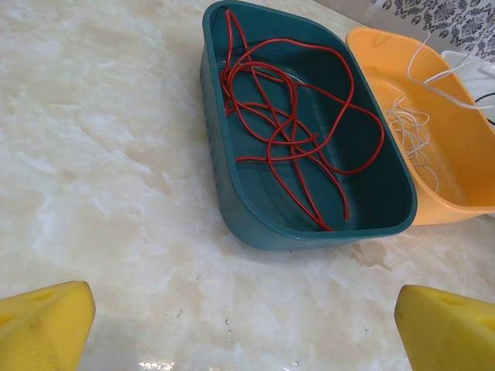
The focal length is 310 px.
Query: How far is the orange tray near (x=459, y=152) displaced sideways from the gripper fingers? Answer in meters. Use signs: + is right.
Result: +0.263
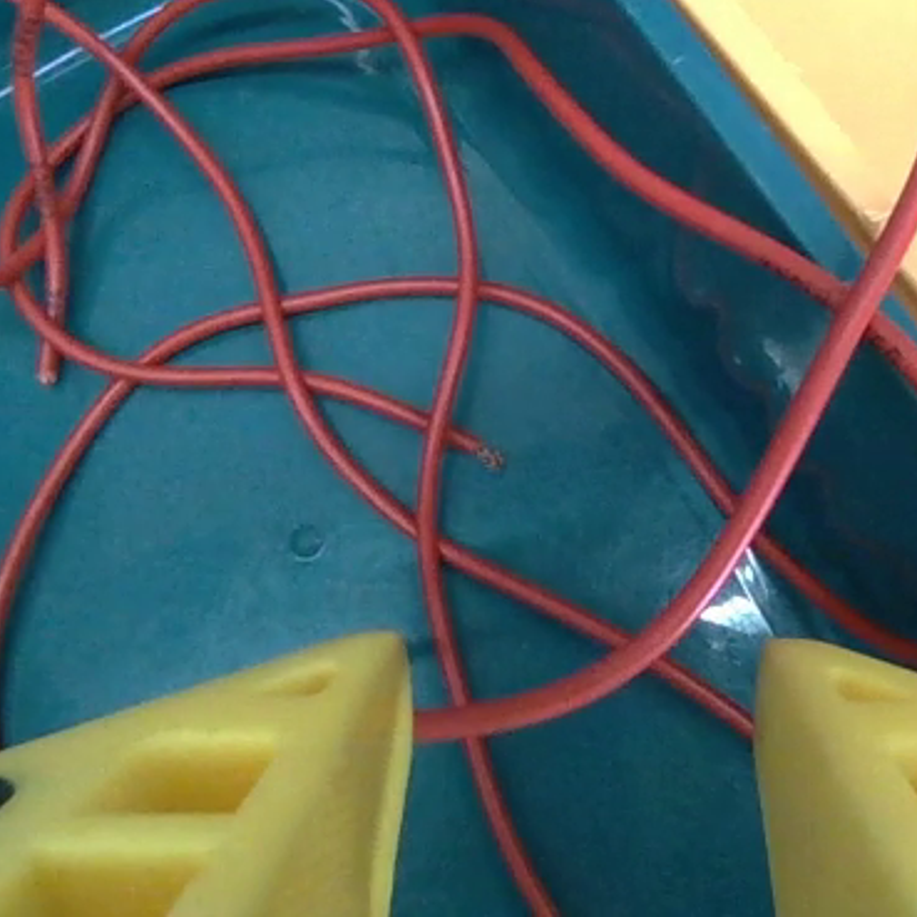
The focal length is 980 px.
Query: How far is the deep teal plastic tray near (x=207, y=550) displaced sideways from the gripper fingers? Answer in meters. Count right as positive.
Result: -0.064
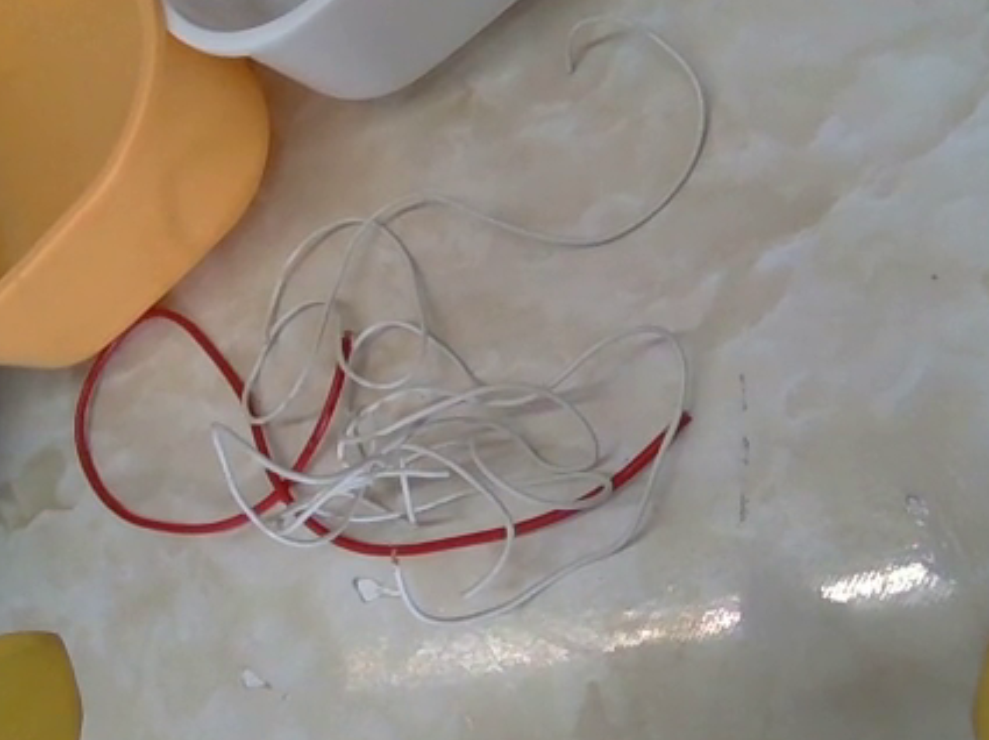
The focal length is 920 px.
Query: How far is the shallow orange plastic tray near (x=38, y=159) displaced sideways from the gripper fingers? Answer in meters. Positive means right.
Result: -0.200
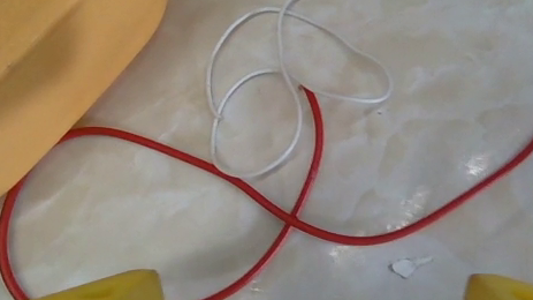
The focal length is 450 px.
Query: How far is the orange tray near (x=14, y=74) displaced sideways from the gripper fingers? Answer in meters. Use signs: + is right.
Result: -0.076
